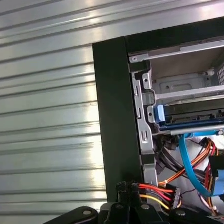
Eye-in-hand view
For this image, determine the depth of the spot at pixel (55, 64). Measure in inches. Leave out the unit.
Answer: 16.3
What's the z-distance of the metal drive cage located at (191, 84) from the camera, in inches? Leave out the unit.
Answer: 13.8
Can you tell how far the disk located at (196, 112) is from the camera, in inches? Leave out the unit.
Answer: 7.9
